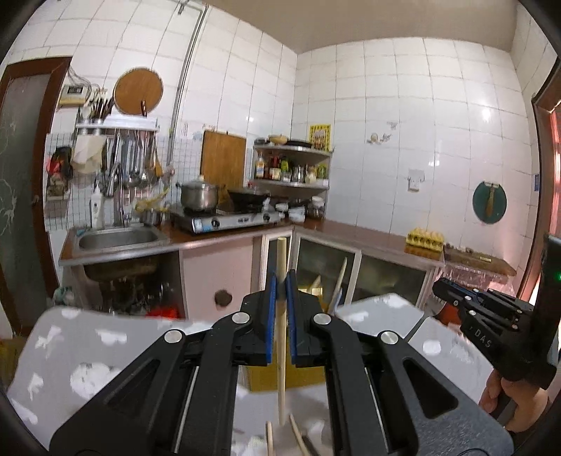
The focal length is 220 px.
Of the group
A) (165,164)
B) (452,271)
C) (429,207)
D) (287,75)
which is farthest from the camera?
(287,75)

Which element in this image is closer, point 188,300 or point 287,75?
point 188,300

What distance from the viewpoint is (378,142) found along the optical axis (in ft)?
5.650

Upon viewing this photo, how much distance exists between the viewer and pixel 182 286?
1.038 metres

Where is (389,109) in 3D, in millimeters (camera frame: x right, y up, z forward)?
(991, 1036, 1597)

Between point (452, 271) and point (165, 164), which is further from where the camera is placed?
point (165, 164)

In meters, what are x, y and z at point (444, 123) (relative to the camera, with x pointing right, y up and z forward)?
(1.383, 0.842, 1.286)

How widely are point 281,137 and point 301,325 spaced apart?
6.356 ft

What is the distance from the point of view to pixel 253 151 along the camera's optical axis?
198.0 centimetres

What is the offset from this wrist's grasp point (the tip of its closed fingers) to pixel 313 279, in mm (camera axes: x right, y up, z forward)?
(258, -404, 1525)

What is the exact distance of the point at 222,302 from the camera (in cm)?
132.7

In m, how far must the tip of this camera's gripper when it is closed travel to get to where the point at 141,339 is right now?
0.415

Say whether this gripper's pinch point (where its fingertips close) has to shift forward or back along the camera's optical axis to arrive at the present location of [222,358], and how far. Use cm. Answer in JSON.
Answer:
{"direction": "back", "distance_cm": 7.5}

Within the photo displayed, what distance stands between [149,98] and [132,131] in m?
0.279

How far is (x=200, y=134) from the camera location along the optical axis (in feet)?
4.981

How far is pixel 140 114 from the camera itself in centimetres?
109.8

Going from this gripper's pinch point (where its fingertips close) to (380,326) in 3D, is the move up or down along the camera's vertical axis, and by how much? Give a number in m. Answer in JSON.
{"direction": "down", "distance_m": 0.238}

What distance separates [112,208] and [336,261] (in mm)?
1586

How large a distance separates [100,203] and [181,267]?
0.687m

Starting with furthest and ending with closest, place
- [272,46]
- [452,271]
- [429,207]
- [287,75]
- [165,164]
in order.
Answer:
[287,75] → [272,46] → [429,207] → [165,164] → [452,271]

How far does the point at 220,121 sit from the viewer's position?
1624 mm

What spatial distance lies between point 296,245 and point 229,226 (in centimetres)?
60.5

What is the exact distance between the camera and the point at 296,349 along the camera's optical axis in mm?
66

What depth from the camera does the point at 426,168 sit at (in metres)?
1.468

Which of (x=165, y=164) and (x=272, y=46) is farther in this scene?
(x=272, y=46)

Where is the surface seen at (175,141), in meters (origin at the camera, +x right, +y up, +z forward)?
(-0.766, 0.602, 1.376)

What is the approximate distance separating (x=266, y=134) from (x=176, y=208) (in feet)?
3.939
